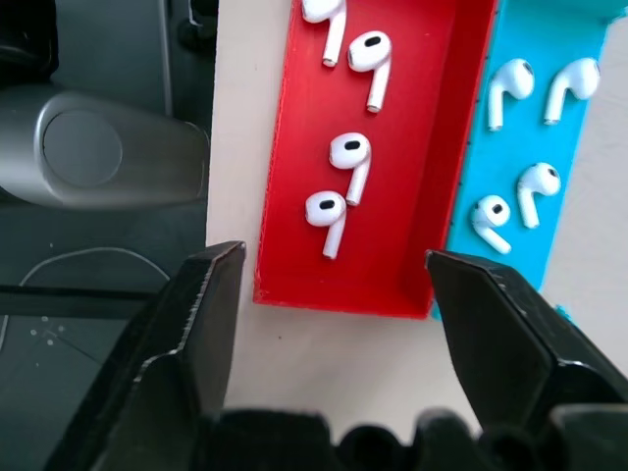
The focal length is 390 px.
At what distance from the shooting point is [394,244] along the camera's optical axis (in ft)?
0.593

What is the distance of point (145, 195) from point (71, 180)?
63mm

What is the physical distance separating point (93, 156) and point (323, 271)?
0.196 m

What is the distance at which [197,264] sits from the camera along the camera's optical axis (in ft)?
0.251

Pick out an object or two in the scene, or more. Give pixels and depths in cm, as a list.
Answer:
- red tray [286, 195]: 17.0 cm

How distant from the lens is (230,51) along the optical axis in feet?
0.521

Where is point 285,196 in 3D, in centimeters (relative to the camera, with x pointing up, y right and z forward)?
(1.7, -1.1, 17.0)

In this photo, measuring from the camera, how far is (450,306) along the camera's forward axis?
0.300ft

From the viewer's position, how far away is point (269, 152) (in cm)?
16.8

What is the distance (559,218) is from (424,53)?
10.5 centimetres

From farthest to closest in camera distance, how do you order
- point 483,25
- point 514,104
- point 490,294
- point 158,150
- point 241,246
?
point 158,150, point 514,104, point 483,25, point 241,246, point 490,294

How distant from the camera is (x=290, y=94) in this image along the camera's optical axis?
0.537 ft

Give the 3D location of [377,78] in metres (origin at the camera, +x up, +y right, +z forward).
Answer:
(0.066, 0.029, 0.164)

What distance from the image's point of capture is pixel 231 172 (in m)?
0.167

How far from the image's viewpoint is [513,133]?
179 mm

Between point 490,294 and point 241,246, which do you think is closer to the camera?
point 490,294

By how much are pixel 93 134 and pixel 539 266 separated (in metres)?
0.288

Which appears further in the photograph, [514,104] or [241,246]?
[514,104]
